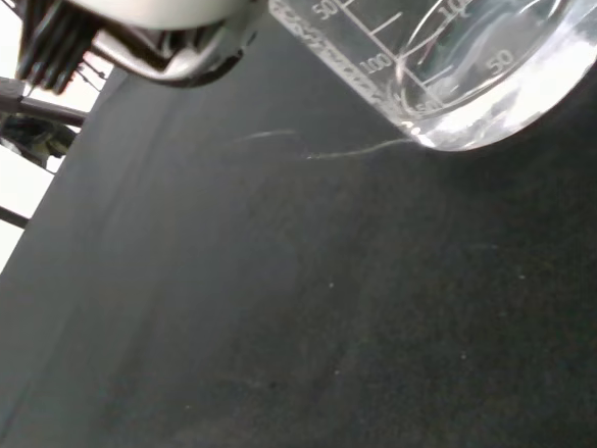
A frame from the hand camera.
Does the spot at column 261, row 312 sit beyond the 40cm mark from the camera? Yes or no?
no
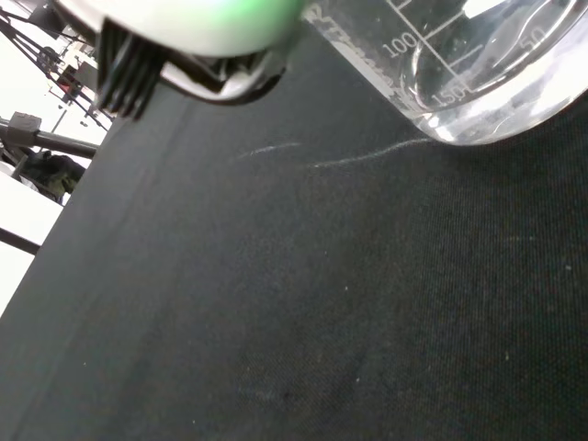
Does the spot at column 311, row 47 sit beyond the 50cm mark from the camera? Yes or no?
no
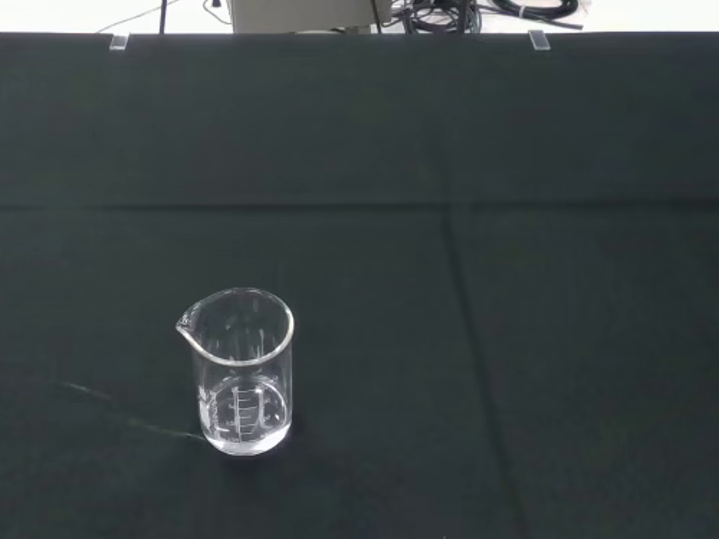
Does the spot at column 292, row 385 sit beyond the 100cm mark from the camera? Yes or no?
no
